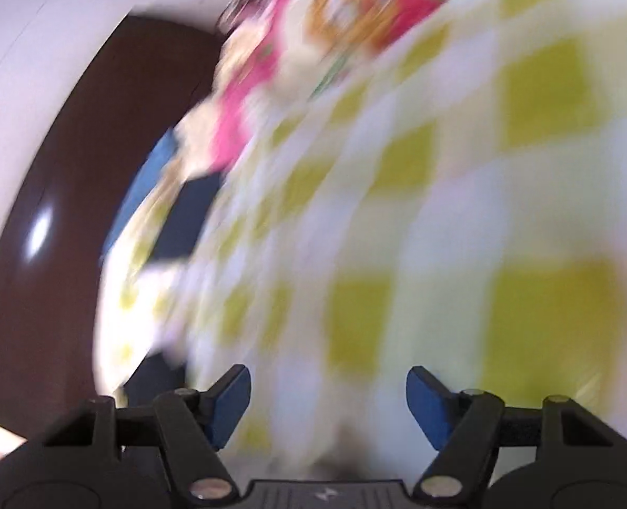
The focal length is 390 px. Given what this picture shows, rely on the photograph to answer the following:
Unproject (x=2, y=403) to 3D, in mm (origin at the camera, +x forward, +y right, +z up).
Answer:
(804, -919, -415)

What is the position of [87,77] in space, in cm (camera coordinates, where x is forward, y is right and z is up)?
(106.7, -76.9, 61.4)

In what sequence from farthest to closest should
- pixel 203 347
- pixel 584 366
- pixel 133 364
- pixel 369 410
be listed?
pixel 133 364 → pixel 203 347 → pixel 369 410 → pixel 584 366

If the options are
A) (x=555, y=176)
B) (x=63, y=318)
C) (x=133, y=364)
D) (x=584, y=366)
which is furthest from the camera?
(x=63, y=318)

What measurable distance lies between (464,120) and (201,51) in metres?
1.291

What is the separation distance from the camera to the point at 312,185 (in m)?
0.301

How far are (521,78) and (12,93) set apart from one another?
153.2 cm

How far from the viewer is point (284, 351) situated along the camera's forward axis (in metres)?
0.243

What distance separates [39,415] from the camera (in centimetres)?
83.5

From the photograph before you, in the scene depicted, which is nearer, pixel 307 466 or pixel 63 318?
pixel 307 466

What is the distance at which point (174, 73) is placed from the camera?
1151mm

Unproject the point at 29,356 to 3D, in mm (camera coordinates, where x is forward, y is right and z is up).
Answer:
(865, -812, -275)

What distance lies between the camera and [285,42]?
28.39 inches

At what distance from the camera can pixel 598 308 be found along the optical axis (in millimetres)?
91

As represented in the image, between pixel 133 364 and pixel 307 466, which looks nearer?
pixel 307 466

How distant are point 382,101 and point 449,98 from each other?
87mm

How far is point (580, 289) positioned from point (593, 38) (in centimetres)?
11.2

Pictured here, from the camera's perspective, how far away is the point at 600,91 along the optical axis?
10.9 centimetres

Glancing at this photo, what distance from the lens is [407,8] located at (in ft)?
0.969

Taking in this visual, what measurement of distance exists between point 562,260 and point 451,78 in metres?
0.143

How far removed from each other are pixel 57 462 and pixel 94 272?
1.084 metres

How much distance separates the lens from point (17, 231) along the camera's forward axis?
925 mm

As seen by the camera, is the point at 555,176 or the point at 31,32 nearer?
the point at 555,176
